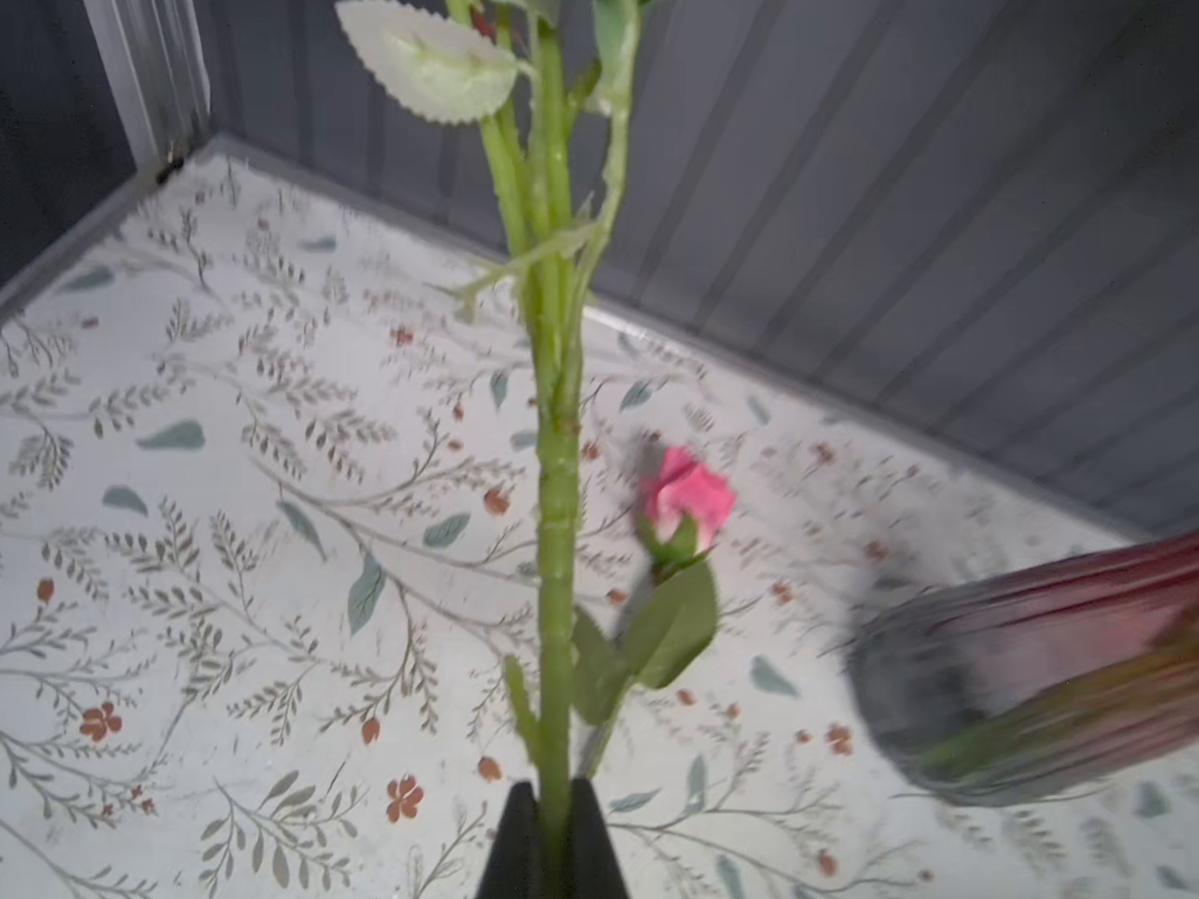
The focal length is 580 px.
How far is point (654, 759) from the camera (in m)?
0.292
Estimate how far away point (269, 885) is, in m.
0.229
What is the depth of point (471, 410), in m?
0.368
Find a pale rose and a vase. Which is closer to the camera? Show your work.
Pale rose: at (688, 494), depth ≈ 32.3 cm
Vase: at (1034, 678), depth ≈ 24.7 cm
Compare the depths: 24.7 < 32.3
Answer: vase
